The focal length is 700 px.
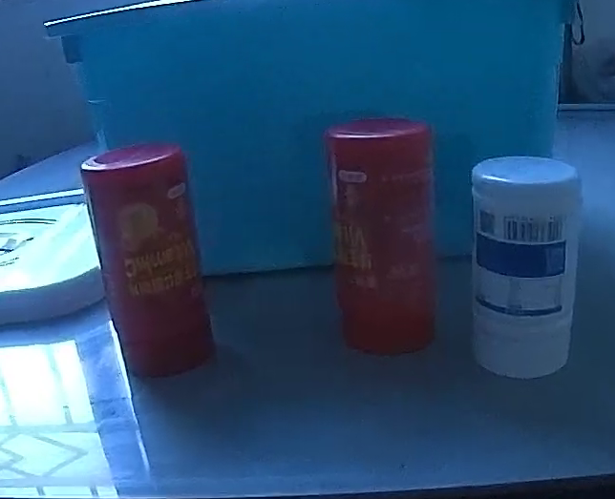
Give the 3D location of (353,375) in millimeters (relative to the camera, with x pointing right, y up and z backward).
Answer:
(21, -58, -325)

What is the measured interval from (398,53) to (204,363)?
0.19m

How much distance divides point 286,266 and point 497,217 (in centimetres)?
18.1

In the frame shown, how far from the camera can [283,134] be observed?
1.314 feet

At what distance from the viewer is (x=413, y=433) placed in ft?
0.92

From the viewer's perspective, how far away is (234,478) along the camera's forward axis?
0.867 ft

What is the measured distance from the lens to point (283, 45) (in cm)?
37.4

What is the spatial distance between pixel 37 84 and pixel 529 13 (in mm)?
865

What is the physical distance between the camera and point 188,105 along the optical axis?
1.290 feet

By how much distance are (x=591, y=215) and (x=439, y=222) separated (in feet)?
0.51

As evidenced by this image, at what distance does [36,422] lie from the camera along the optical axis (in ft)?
1.03

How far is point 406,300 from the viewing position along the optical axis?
329mm

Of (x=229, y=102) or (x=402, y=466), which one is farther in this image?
(x=229, y=102)

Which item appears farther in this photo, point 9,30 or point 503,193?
point 9,30

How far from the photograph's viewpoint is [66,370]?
14.05 inches

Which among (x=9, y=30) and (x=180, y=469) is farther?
(x=9, y=30)

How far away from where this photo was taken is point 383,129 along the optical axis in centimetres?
31.5

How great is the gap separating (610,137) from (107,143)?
1.828 feet

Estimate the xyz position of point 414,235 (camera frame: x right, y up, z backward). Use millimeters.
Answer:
(48, 7, -320)

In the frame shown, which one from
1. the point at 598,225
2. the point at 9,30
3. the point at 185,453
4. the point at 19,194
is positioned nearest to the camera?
the point at 185,453

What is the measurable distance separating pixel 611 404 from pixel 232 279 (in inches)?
9.56

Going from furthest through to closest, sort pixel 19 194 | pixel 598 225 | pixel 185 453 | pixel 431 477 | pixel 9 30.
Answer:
pixel 9 30 → pixel 19 194 → pixel 598 225 → pixel 185 453 → pixel 431 477

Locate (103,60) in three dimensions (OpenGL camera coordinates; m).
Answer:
(-0.114, 0.109, -0.382)
